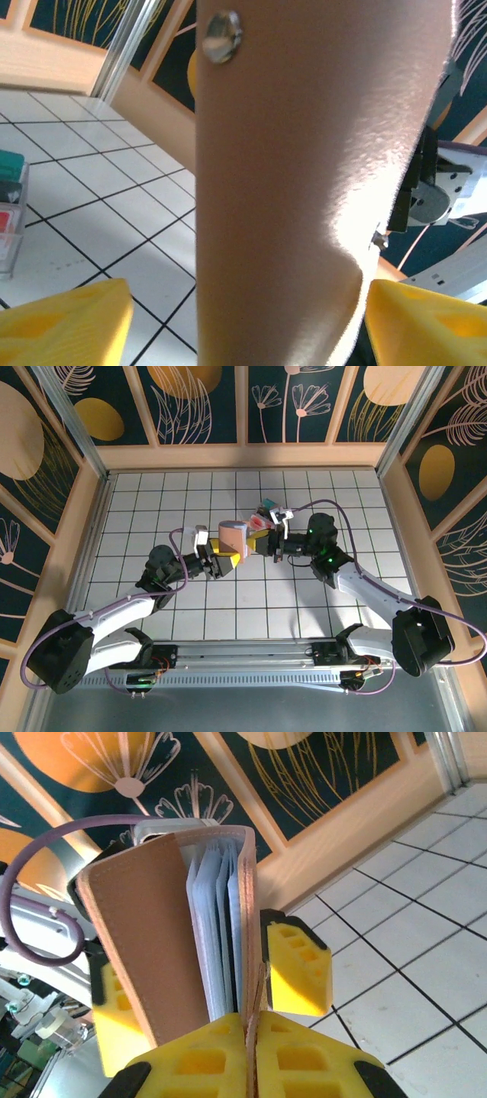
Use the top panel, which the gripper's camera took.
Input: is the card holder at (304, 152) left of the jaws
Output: no
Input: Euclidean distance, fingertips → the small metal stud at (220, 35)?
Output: 2.9 in
